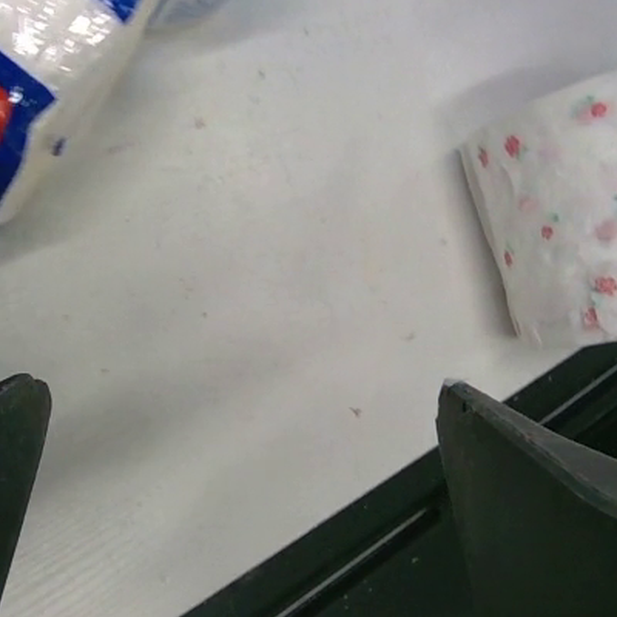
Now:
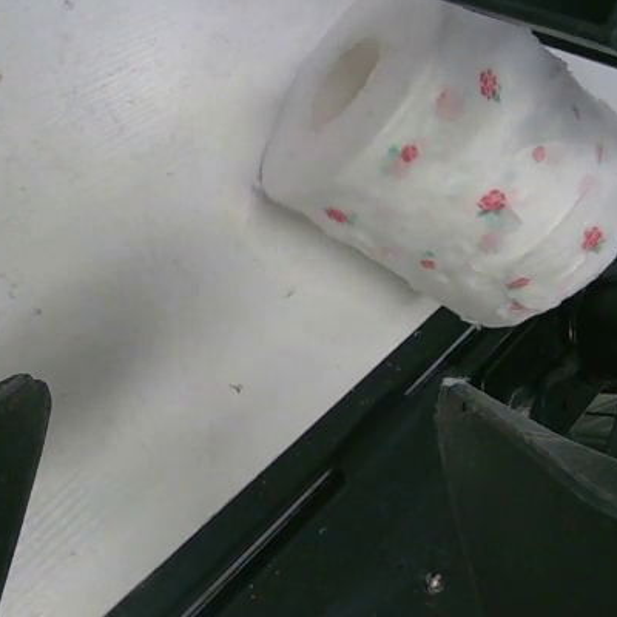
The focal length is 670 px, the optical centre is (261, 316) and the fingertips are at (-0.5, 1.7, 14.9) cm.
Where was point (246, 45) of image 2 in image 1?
[395, 122]
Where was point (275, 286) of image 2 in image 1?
[399, 328]
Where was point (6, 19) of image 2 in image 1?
[215, 81]
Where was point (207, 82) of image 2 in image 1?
[362, 150]
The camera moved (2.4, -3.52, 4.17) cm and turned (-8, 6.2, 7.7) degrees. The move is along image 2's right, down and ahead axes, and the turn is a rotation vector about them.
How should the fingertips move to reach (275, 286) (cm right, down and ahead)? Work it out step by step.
Same point in image 1: (399, 328)
Lens distortion: small
Without the rotation = (399, 328) rotated by (8, -6.2, -7.7) degrees = (320, 221)
Parallax in y = 221 - 286 = -65 px
Pixels from centre = 221 - 316 = -95 px
Depth = (focal length * move down - pixels from centre * move ahead) / parallax = (670 * (-3.52) - (-95) * 4.17) / (-65) = (-2358.4 - (-396.15)) / (-65) = -1962.25 / (-65) = 30.2 cm
Right of the camera = (x - centre x) * depth / focal length = (275 - 261) * 30.2 / 670 = 0.6 cm
Down from the camera = (y - centre y) * depth / focal length = (286 - 316) * 30.2 / 670 = -1.4 cm
Offset = (right, down, depth) - fingertips = (0.6, -1.4, 30.2) - (-0.5, 1.7, 14.9) = (1.1, -3.1, 15.3) cm
If I closed now, would that point be between the fingertips? no
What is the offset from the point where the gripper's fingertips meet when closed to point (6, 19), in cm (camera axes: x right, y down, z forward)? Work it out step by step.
Same point in image 1: (215, 81)
Lens distortion: small
Without the rotation = (215, 81) rotated by (8, -6.2, -7.7) degrees = (96, -21)
Parallax in x = 96 - 6 = 90 px
Pixels from centre = 96 - 261 = -165 px
Depth = (focal length * move right - pixels from centre * move ahead) / parallax = (670 * 2.4 - (-165) * 4.17) / 90 = (1608 - (-688.05)) / 90 = 2296.05 / 90 = 25.5 cm
Right of the camera: about -9.8 cm
Down from the camera: about -11.5 cm
Offset = (right, down, depth) - fingertips = (-9.8, -11.5, 25.5) - (-0.5, 1.7, 14.9) = (-9.3, -13.2, 10.6) cm
If I closed now, would that point be between the fingertips? no
